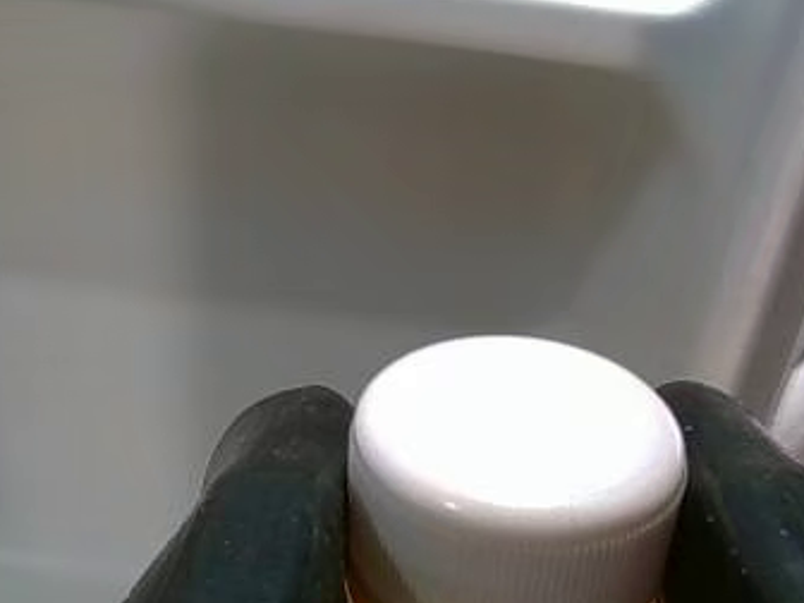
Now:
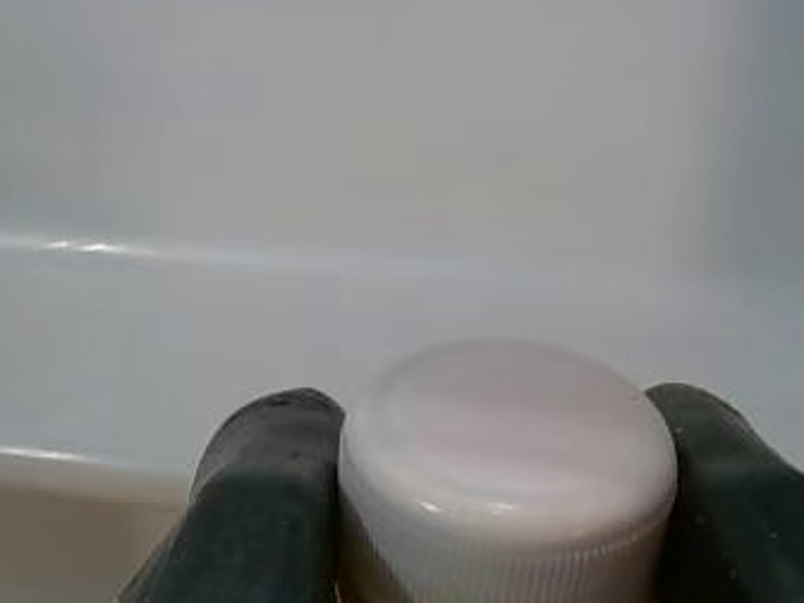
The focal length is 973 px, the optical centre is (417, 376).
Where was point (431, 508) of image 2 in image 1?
moved
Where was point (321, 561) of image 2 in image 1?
on the gripper
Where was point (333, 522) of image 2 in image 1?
on the gripper
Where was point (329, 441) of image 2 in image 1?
on the gripper
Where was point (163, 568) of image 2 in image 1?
on the gripper
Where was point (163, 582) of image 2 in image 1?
on the gripper
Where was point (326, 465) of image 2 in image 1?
on the gripper
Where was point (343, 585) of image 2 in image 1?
on the gripper
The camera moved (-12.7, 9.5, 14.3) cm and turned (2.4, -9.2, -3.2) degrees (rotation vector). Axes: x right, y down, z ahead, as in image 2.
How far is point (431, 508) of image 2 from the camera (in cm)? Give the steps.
Same point in image 1: it moved, so can't triangulate
Estimated depth: about 7.1 cm
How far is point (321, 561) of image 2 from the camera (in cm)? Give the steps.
Same point in image 1: it moves with the camera, so can't triangulate
Estimated depth: about 7.1 cm
